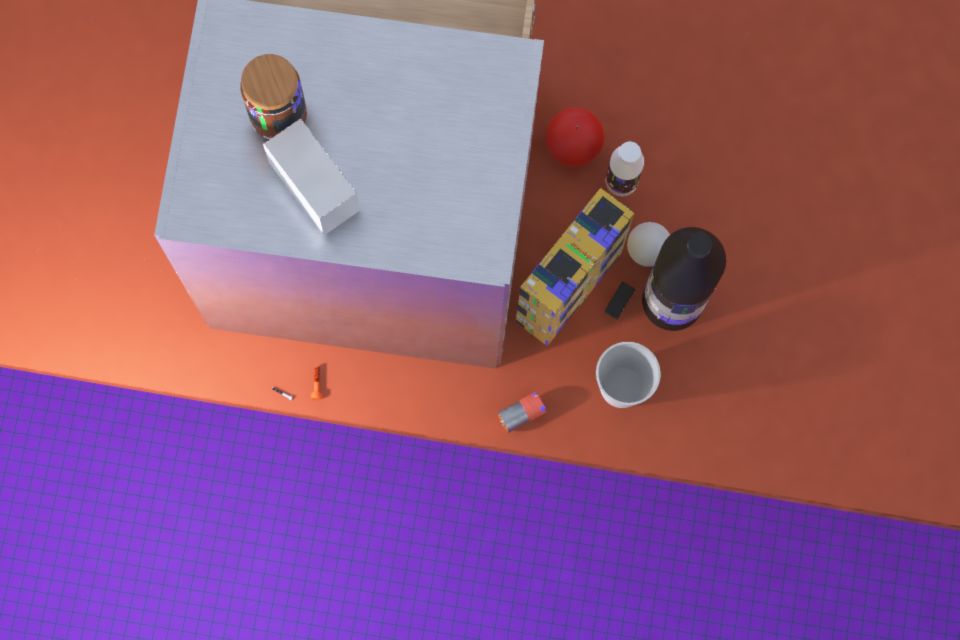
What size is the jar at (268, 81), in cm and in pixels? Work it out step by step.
Actual size ≈ 9.1 cm
Endpoints: (260, 55), (284, 128)
Apparent size = √((284 − 260)² + (128 − 55)²) = 77 px
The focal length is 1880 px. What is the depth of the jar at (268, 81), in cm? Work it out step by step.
Distance = focal length × actual size ÷ apparent size = 1880 × 9.1 ÷ 77 = 222.2 cm
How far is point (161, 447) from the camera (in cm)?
326.7
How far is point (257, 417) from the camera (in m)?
3.281
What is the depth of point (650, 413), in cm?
264.9
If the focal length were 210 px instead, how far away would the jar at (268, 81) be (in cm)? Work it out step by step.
Distance = focal length × actual size ÷ apparent size = 210 × 9.1 ÷ 77 = 24.8 cm
